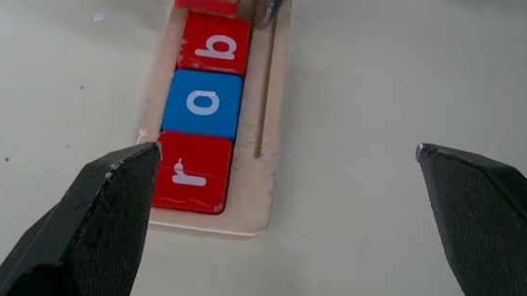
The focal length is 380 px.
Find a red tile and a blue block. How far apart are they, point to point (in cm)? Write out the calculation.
Red tile: pixel (193, 172), depth: about 14.6 cm
Blue block: pixel (204, 99), depth: about 16.1 cm
Difference in the image plane: about 3.0 cm
Depth difference = 16.1 - 14.6 = 1.5 cm
Total distance = sqrt(difference in the image plane^2 + depth difference^2) = sqrt(3.0^2 + 1.5^2) = 3.4 cm
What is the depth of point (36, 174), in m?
0.155
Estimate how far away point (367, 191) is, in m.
0.158
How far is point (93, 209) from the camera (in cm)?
6.5
